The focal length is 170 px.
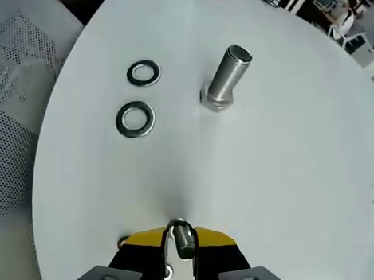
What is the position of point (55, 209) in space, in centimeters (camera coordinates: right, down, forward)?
(-12.4, 6.4, 11.3)

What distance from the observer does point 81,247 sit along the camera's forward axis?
10.8 centimetres

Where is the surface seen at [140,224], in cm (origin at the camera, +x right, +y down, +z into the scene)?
(-3.8, 7.0, 12.4)

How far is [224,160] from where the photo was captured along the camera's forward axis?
0.150 metres

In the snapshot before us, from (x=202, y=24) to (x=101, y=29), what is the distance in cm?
14.6

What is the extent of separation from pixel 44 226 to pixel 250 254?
0.209m

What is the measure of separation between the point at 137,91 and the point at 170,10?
0.170 metres

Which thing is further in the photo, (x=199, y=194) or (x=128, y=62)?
(x=128, y=62)

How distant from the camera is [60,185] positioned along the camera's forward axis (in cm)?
12.1

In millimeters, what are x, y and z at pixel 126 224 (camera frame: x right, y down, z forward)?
(-49, 70, 122)

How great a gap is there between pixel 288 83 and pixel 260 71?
49mm

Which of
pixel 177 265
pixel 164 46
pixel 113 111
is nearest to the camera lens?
pixel 177 265

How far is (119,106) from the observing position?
15.1 cm

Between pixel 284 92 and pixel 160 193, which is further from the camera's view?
pixel 284 92

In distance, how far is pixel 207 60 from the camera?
0.181m

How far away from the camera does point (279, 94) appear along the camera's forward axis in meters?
0.185

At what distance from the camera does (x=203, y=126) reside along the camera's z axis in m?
0.156

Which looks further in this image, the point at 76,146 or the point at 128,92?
the point at 128,92

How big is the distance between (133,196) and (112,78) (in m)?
0.123

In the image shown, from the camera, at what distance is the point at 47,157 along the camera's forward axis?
0.413 ft

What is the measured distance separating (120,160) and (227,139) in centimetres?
9.9

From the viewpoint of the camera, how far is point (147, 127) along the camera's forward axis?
5.77 inches

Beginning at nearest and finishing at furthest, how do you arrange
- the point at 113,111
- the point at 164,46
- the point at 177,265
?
the point at 177,265
the point at 113,111
the point at 164,46
